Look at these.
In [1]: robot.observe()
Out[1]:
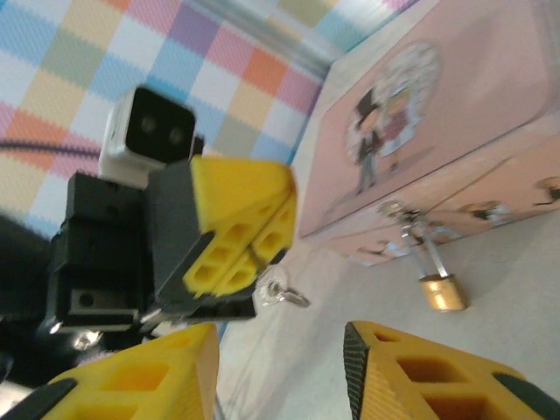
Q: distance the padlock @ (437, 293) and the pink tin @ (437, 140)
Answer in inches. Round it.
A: ~4 inches
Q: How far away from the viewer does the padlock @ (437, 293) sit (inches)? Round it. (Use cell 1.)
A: ~10 inches
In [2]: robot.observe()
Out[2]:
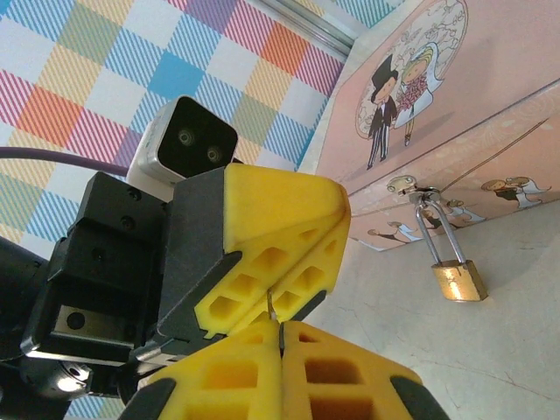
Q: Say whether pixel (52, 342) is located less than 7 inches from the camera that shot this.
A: yes
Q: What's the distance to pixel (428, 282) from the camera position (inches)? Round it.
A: ~11 inches
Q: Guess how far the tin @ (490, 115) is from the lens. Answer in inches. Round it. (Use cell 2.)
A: ~7 inches
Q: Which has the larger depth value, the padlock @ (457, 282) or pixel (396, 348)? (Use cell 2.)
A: pixel (396, 348)
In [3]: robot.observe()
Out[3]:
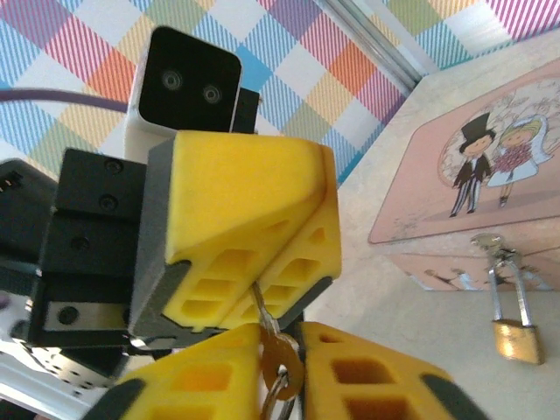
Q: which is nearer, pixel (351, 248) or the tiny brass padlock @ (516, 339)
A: the tiny brass padlock @ (516, 339)
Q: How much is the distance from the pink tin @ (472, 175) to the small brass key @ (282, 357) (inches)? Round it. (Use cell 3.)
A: ~11 inches
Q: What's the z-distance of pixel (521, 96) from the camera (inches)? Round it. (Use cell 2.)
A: ~6 inches
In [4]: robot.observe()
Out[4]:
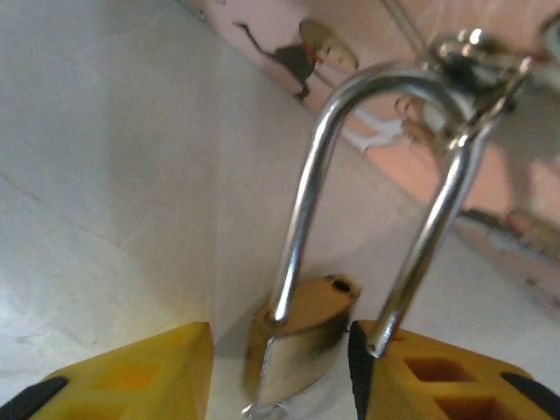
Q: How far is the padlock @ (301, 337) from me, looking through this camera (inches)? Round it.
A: ~3 inches
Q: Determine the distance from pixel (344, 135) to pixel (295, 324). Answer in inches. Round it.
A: ~2 inches
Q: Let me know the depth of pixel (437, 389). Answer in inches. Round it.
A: ~2 inches
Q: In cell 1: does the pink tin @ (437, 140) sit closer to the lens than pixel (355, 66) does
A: yes
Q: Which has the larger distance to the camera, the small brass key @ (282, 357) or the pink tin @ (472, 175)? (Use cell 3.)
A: the pink tin
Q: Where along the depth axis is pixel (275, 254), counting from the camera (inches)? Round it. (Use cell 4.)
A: ~4 inches
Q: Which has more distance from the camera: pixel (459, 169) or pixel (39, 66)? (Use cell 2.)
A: pixel (39, 66)
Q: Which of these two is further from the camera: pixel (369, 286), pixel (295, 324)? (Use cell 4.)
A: pixel (369, 286)
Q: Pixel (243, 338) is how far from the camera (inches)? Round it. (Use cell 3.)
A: ~3 inches
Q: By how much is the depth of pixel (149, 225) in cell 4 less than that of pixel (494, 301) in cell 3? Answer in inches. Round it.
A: 7 inches
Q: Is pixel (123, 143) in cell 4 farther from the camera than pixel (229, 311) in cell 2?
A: no
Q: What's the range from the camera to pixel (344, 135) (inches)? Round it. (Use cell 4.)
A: ~4 inches
